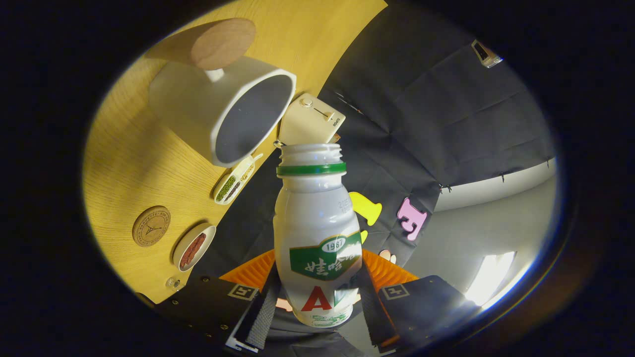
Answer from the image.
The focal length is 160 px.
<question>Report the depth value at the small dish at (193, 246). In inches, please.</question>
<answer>Its depth is about 12.2 in.</answer>
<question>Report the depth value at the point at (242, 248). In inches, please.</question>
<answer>Its depth is about 29.4 in.</answer>
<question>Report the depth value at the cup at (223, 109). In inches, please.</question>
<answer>Its depth is about 3.1 in.</answer>
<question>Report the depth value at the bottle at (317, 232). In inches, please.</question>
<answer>Its depth is about 3.2 in.</answer>
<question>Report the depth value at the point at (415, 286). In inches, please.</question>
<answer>Its depth is about 2.4 in.</answer>
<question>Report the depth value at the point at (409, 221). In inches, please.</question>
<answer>Its depth is about 47.2 in.</answer>
